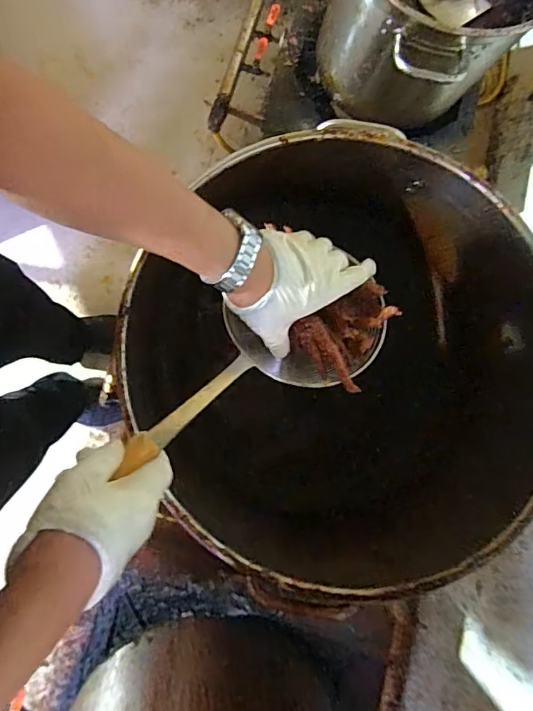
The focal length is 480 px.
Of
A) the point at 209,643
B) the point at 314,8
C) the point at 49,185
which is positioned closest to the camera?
the point at 49,185

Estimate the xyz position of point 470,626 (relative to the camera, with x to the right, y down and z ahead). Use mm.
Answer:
(397, 518, 1162)

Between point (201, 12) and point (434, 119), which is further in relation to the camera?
point (201, 12)

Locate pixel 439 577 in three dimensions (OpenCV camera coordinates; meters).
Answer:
(0.152, 0.191, 0.514)

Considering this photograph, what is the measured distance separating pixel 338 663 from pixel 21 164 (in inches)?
38.86

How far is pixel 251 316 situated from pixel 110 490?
18.9 centimetres

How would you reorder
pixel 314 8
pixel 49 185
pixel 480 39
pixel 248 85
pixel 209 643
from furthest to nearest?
1. pixel 248 85
2. pixel 314 8
3. pixel 209 643
4. pixel 480 39
5. pixel 49 185

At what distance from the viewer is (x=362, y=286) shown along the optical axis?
0.52 meters

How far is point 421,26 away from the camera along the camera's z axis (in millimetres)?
673

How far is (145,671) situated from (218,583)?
209mm

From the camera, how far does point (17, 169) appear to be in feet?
0.91

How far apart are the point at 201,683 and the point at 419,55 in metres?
0.97

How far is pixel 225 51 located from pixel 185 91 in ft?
0.57

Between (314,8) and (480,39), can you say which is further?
(314,8)

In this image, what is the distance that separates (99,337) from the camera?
1.26m

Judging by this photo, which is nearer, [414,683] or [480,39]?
[480,39]

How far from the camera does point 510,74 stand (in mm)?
1353

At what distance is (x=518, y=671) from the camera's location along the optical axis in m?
1.02

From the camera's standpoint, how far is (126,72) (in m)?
1.32

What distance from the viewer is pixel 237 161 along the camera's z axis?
1.608ft

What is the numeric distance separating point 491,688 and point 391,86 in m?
1.13

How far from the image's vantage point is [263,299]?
440mm

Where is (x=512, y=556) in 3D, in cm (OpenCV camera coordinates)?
(44.8, 35.1, 105.9)
